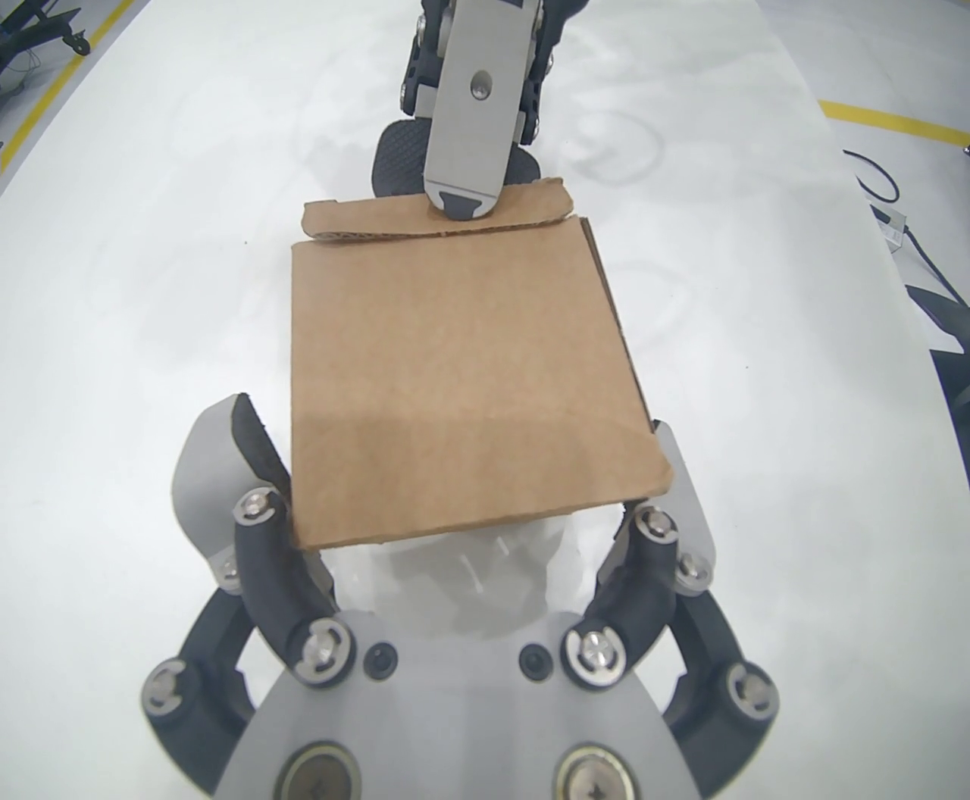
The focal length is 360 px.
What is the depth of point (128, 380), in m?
0.168
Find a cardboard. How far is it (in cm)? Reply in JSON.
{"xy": [466, 387], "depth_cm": 9.1}
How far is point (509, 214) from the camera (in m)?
0.108
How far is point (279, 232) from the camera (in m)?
0.197
